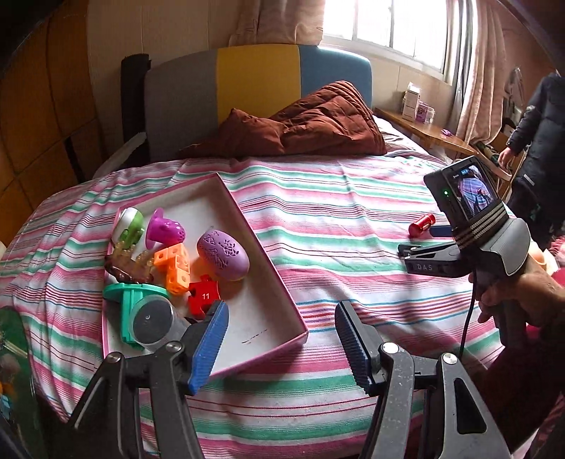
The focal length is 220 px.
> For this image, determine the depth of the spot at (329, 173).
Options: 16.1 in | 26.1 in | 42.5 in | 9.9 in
16.1 in
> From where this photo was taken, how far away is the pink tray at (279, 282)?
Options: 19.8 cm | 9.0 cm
19.8 cm
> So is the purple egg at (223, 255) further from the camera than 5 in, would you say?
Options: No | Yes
Yes
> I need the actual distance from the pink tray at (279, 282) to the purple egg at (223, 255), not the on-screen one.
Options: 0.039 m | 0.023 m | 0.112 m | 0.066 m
0.066 m
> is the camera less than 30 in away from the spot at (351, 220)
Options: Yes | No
Yes
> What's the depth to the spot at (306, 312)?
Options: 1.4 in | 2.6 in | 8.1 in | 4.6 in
8.1 in
